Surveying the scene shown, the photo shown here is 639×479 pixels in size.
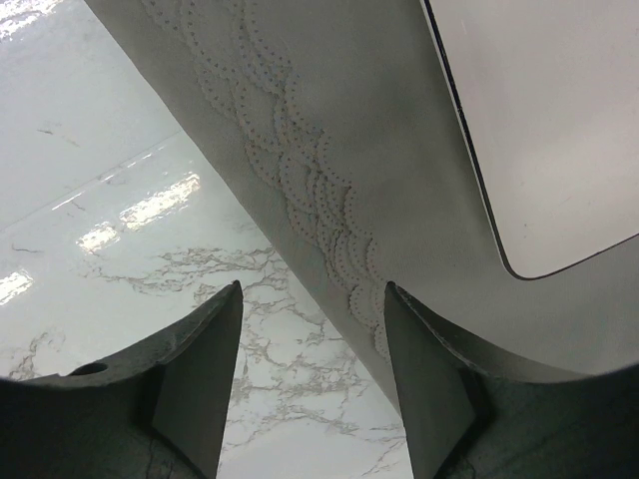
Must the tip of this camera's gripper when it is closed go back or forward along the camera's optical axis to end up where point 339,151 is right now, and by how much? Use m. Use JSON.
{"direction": "forward", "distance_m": 0.035}

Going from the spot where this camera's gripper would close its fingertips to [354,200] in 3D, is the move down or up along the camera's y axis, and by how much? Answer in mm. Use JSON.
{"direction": "up", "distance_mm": 41}

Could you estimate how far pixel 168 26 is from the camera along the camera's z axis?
151mm

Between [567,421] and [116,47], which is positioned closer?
[567,421]

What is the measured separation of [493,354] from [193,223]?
6.19 inches

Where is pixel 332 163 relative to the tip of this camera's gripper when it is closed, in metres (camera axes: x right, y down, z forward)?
(0.009, -0.057, 0.037)

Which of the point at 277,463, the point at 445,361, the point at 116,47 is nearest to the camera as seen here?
the point at 445,361

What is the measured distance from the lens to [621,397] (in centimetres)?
3.8

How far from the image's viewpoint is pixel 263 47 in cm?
16.0

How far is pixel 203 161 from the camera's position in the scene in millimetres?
186

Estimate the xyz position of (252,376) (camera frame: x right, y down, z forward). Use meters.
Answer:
(-0.042, 0.087, 0.247)

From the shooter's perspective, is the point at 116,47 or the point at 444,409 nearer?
the point at 444,409

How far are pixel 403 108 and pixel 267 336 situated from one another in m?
0.15

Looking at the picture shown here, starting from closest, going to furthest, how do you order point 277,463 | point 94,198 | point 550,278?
point 94,198 < point 550,278 < point 277,463

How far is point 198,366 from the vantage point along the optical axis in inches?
3.69

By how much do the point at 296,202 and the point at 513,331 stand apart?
173 mm

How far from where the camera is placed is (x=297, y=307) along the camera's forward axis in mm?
231

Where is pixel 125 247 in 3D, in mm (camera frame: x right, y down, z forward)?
(-98, 4, 198)

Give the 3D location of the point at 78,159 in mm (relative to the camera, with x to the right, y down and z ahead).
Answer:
(-109, -37, 176)

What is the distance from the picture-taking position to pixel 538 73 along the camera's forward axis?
0.18 meters

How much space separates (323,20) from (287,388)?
0.21 metres

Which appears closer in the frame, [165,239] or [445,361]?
[445,361]

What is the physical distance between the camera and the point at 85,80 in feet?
0.54

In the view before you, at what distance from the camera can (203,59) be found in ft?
0.52

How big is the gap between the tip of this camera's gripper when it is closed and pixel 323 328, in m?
0.10

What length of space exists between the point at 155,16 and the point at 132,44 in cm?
1.4

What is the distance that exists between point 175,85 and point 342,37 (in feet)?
0.24
